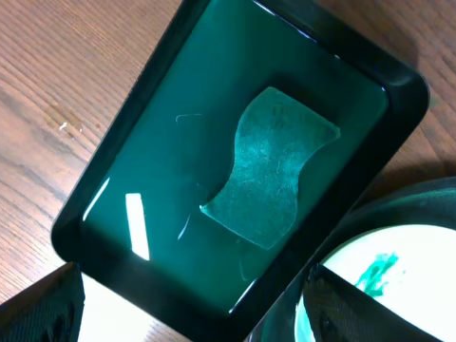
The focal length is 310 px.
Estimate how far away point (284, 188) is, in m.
0.265
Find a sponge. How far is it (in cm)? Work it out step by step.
Position in the image: (283, 132)
Edges: (235, 233), (301, 103)
Apparent size = √((301 - 235)² + (233 - 103)²) = 146 px
True size ≈ 12.6 cm
Depth = focal length · true size / apparent size = 310 · 12.6 / 146 = 26.8 cm
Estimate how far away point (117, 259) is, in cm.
29.5
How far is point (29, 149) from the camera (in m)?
0.284
